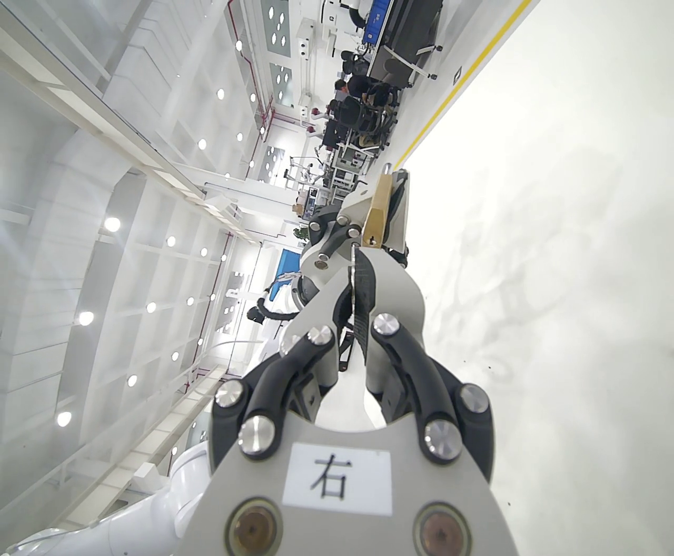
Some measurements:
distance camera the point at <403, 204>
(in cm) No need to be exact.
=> 16 centimetres
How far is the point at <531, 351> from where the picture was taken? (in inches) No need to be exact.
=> 8 inches
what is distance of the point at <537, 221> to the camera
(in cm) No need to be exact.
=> 22 centimetres
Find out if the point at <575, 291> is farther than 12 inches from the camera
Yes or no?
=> no
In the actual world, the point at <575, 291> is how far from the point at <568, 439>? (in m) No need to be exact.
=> 0.10 metres
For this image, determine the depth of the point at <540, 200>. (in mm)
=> 220 millimetres
